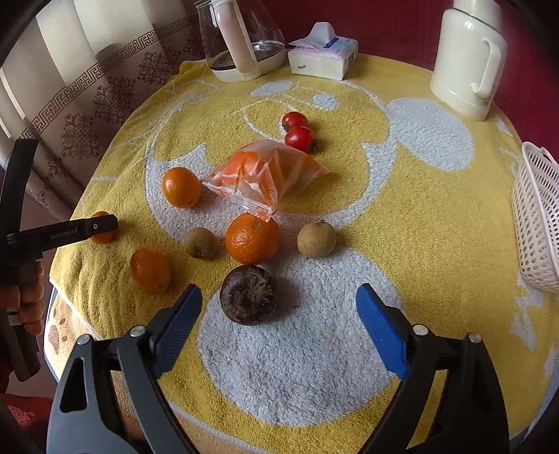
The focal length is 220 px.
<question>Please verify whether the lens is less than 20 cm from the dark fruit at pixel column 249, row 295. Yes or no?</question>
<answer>Yes</answer>
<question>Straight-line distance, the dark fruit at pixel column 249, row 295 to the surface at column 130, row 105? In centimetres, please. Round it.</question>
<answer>Approximately 76 cm</answer>
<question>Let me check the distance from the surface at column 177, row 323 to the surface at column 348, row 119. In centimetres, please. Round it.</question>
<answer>Approximately 25 cm</answer>
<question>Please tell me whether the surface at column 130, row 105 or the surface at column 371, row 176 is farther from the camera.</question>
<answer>The surface at column 130, row 105</answer>
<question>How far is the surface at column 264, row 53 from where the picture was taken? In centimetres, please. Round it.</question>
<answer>Approximately 29 cm</answer>
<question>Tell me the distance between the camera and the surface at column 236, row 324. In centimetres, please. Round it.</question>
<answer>Approximately 15 cm</answer>
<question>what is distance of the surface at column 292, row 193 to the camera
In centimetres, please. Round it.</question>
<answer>Approximately 16 cm</answer>
